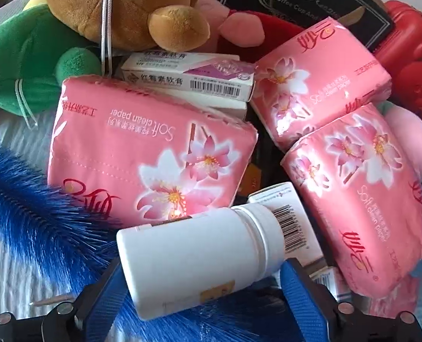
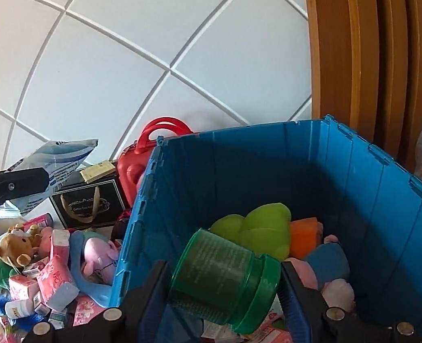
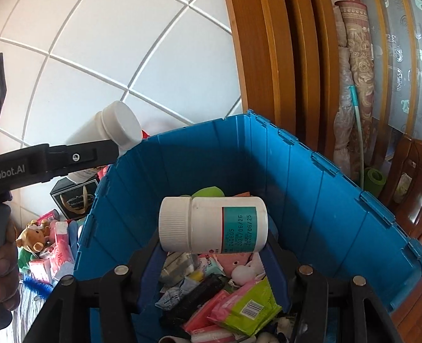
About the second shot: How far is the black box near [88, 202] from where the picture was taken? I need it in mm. 733 mm
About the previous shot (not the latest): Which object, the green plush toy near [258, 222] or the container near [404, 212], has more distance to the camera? the green plush toy
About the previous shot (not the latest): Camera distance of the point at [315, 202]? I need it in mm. 606 mm
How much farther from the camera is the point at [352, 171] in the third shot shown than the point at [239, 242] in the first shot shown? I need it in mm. 882 mm
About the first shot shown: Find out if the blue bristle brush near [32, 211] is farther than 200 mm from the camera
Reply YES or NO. NO
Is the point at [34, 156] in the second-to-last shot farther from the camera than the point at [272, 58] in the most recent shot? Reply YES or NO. NO
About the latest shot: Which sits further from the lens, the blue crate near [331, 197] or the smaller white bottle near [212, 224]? the blue crate
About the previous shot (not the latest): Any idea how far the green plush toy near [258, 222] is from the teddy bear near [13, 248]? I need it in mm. 675 mm
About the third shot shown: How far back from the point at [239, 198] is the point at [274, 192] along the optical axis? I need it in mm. 362 mm
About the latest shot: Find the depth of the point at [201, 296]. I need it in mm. 317 mm
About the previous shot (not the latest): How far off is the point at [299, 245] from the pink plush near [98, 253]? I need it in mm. 459 mm
